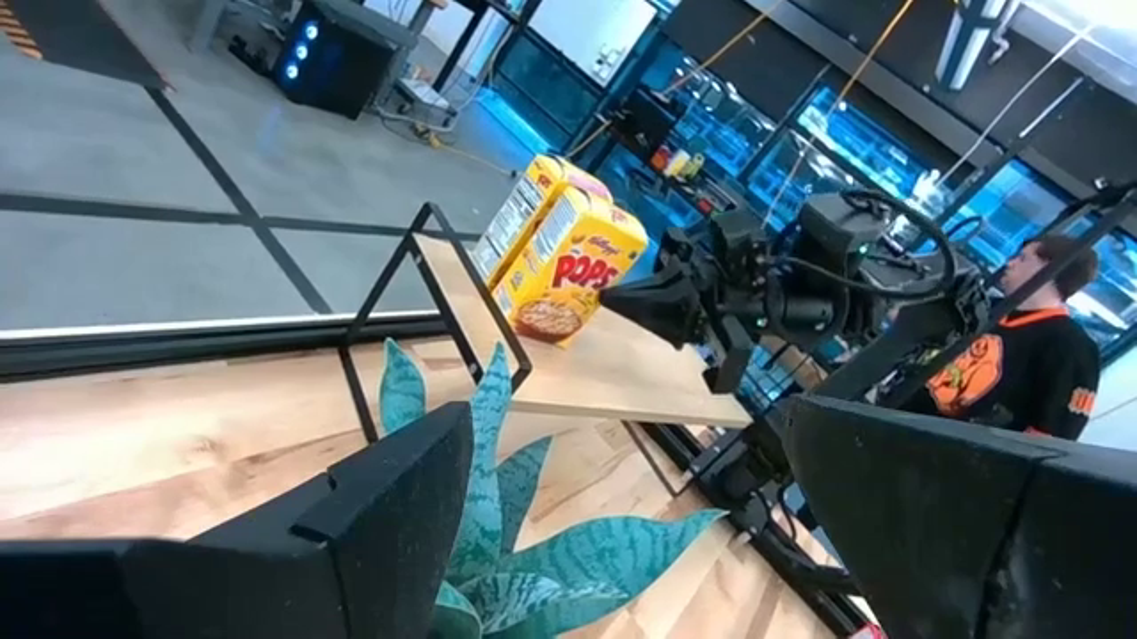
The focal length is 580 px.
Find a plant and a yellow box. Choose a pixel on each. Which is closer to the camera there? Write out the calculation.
Plant: at (539, 591), depth ~ 27.0 cm
Yellow box: at (587, 245), depth ~ 46.4 cm
Comparison: 27.0 < 46.4
Answer: plant
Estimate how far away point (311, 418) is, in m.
0.488
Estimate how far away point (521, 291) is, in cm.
46.9
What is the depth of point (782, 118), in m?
3.295
